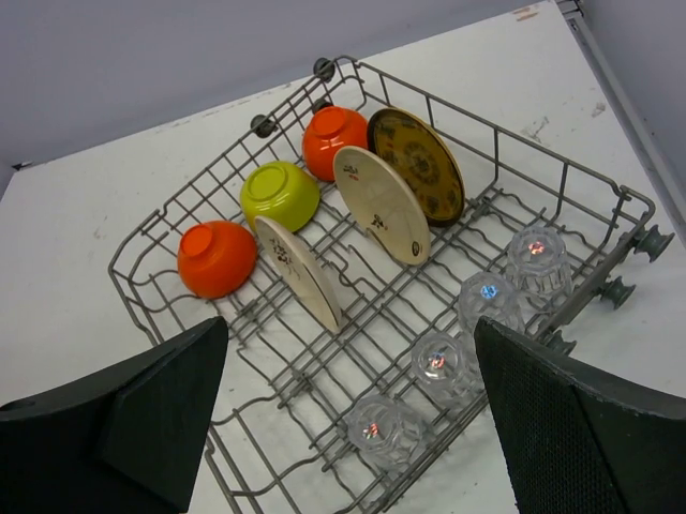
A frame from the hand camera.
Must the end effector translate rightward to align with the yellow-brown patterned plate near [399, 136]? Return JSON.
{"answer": true}
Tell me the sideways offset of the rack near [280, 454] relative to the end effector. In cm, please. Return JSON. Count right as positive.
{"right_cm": -7.4}
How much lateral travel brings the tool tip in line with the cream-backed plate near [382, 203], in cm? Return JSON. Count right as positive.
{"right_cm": 3.6}
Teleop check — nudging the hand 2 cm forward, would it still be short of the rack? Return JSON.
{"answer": true}
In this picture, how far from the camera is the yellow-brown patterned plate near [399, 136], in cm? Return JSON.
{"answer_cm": 46.8}
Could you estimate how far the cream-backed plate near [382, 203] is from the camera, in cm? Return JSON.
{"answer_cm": 48.7}
